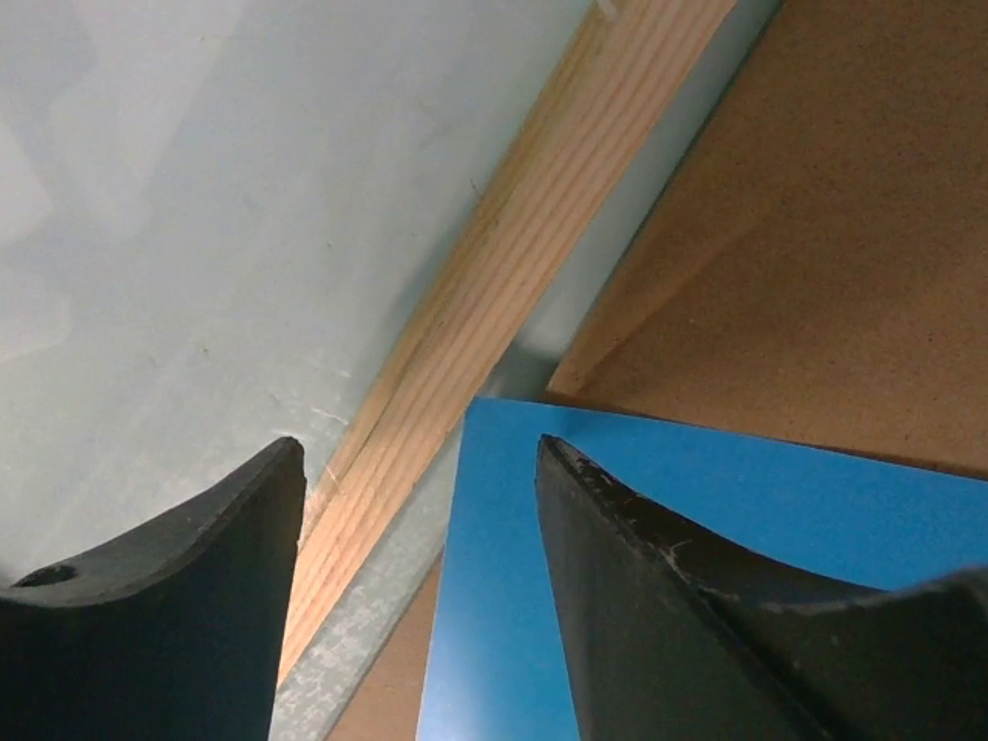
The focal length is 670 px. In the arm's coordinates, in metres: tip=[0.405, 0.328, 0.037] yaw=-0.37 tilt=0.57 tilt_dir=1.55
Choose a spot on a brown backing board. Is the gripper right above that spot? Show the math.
Brown backing board: pixel (872, 232)
Where the gripper would land: (434, 417)
Error right in the image ≈ 0.088 m
Error up in the image ≈ 0.048 m
Image right, in the arm's axes = (cos(yaw), sin(yaw)) = (cos(-0.37), sin(-0.37)) = (0.932, -0.362)
Image up, in the arm's axes = (-sin(yaw), cos(yaw)) = (0.362, 0.932)
Move = error right × image right + error up × image up = 0.088 × (0.932, -0.362) + 0.048 × (0.362, 0.932) = (0.099, 0.013) m
New position = tip + move = (0.405, 0.328) + (0.099, 0.013) = (0.504, 0.341) m
Distance to move = √(0.099² + 0.013²) = 0.100 m
Lined up (within 0.02 m)? 0.100 ≥ 0.02, so no
